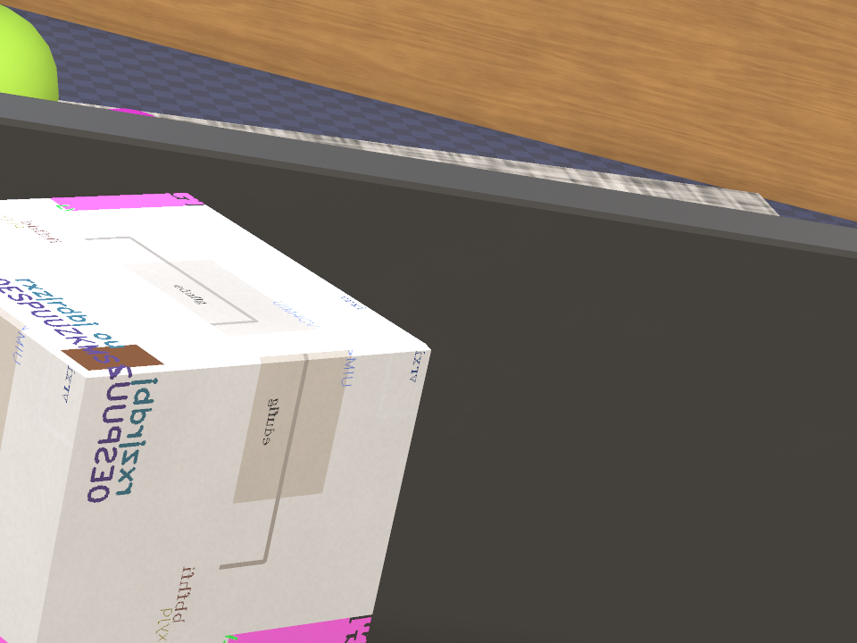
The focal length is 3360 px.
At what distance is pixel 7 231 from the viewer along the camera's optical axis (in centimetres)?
54.8

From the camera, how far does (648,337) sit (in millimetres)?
716

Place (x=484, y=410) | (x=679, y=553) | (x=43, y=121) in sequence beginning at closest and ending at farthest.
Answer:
(x=43, y=121), (x=484, y=410), (x=679, y=553)

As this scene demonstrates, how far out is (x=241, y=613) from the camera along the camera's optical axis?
536 mm

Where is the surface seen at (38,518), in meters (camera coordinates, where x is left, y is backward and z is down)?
(0.059, -0.509, 0.030)

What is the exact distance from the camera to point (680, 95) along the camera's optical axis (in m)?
3.754

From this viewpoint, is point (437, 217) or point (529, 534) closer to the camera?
point (437, 217)

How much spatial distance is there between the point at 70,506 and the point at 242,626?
0.149 feet

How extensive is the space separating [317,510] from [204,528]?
0.073 feet

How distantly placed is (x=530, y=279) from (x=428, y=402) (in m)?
0.050

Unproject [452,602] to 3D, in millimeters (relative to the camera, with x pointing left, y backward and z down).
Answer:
(-6, -805, 67)

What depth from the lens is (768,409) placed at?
2.424ft

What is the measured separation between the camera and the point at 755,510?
0.772 meters

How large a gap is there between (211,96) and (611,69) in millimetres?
450

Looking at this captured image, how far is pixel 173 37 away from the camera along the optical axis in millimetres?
3842

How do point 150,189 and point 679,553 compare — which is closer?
point 150,189

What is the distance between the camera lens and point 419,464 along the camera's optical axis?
75.7cm

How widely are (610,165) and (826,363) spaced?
120.06 inches

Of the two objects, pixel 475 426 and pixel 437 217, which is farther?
pixel 475 426

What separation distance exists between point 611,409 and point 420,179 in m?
0.090

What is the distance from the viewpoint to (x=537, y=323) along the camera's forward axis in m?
0.712

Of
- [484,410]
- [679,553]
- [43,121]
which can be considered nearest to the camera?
[43,121]

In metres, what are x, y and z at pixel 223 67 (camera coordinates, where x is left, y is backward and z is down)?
(0.233, -3.814, -0.289)
